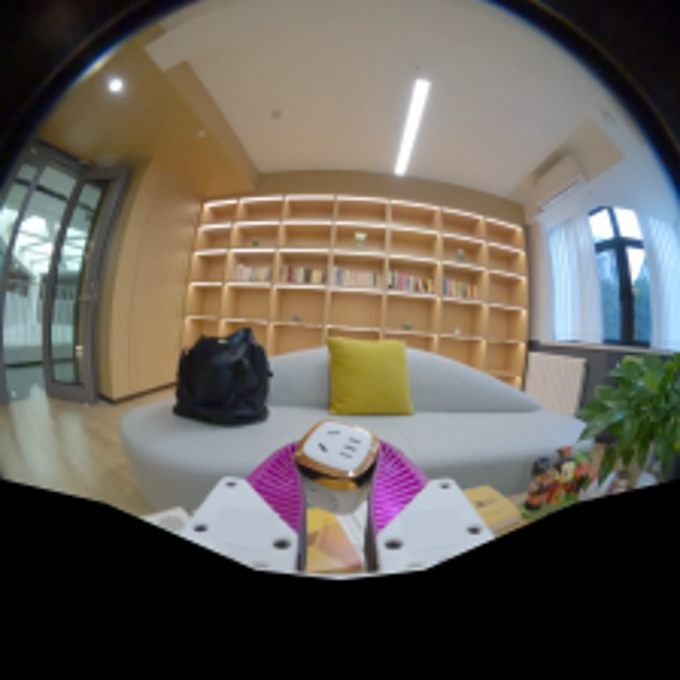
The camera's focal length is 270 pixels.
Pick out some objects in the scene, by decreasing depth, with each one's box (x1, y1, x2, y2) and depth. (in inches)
1. wooden bookshelf: [182, 194, 528, 389]; 106.6 in
2. yellow pillow: [328, 337, 413, 416]; 46.8 in
3. gray sofa: [121, 346, 583, 513]; 40.5 in
4. black bag: [173, 328, 270, 425]; 32.0 in
5. book: [464, 486, 522, 531]; 13.2 in
6. colorful figurine: [525, 458, 552, 510]; 12.9 in
7. book: [307, 507, 364, 574]; 11.4 in

